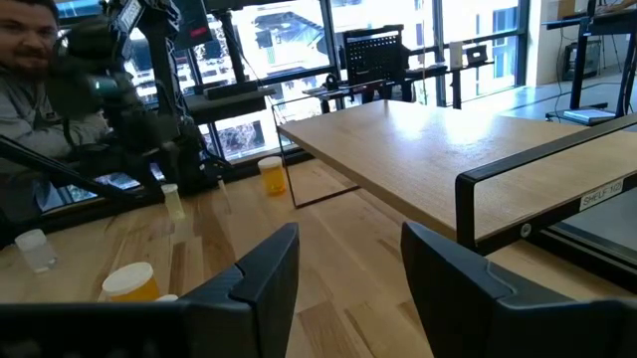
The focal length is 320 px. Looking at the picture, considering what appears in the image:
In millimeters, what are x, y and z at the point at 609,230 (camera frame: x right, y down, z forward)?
(314, 56, 355)

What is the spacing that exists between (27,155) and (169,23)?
0.365 metres

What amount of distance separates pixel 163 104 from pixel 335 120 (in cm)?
39.9

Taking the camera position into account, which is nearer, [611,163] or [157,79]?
[611,163]

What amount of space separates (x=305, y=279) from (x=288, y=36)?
11.088 ft

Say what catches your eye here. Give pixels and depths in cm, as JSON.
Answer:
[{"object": "small pale yellowish medicine bottle", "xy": [172, 204], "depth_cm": 55.6}]

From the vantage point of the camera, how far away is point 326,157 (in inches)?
12.83

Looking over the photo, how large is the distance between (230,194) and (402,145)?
45.5 centimetres

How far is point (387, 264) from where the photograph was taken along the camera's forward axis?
0.381 metres

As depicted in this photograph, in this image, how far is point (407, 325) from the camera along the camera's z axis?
294mm

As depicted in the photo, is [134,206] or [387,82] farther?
[387,82]

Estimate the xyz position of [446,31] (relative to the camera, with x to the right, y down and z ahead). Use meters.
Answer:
(1.412, -1.742, 3.774)

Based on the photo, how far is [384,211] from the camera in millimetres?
497

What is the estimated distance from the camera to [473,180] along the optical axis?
148 mm

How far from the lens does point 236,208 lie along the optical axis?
23.71 inches

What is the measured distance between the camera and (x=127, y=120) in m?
0.484

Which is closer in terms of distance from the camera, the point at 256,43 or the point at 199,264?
the point at 199,264

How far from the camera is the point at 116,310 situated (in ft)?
0.116
